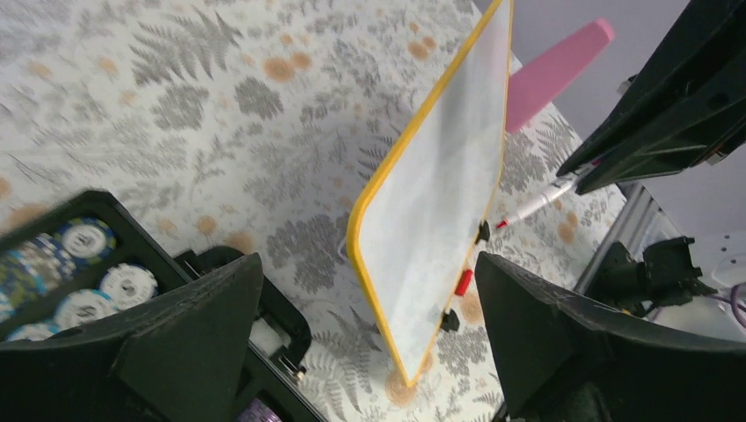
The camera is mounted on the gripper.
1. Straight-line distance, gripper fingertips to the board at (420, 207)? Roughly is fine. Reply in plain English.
15 centimetres, roughly.
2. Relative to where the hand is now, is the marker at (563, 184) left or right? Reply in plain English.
Right, judging by the image.
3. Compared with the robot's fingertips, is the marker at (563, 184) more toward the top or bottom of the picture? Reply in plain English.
The marker at (563, 184) is nearer the top of the picture than the robot's fingertips.
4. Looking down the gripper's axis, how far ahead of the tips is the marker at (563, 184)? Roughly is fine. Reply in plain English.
Still 8 centimetres.
